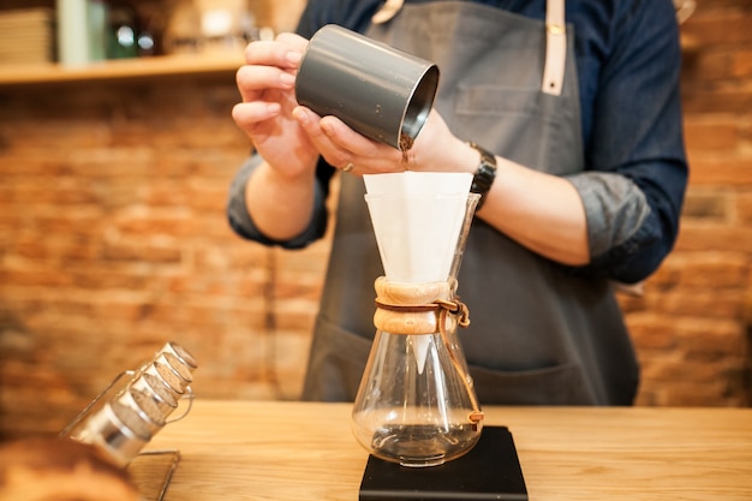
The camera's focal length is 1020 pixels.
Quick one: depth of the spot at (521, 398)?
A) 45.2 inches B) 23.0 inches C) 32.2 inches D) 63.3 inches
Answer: A
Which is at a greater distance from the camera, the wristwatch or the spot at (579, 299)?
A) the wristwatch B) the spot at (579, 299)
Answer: B
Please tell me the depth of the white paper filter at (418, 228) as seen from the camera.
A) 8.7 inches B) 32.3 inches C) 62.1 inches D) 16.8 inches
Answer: B
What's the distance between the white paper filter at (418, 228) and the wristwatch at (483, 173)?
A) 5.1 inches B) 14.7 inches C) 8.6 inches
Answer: C
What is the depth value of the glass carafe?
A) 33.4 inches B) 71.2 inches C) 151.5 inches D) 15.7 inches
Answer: A
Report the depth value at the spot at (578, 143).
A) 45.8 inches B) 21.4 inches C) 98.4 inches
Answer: A
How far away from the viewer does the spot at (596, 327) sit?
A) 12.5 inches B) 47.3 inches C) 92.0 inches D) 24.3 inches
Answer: B
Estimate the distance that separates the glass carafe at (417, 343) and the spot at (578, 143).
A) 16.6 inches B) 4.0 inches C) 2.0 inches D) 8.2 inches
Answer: A
